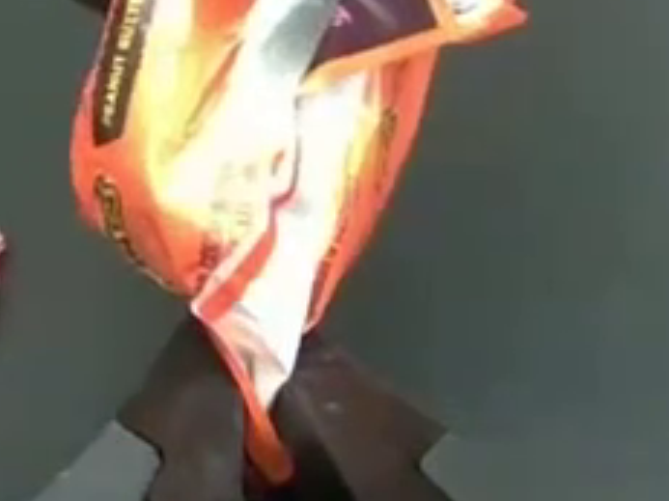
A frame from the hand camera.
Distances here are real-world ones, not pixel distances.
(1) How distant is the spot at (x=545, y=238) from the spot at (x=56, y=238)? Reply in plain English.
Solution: roughly 0.096 metres
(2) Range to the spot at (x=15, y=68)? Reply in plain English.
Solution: Close to 0.218 metres.
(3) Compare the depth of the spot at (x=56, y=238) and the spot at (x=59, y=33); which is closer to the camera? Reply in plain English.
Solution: The closer one is the spot at (x=56, y=238).
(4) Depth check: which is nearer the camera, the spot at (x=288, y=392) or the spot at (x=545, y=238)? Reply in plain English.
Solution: The nearer one is the spot at (x=288, y=392).
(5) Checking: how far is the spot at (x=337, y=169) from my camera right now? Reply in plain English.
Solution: Approximately 0.095 metres.
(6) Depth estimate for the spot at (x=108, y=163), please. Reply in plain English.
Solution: The camera is 0.092 metres from the spot at (x=108, y=163).
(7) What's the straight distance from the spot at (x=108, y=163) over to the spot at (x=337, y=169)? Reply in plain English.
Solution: Estimated: 0.023 metres.
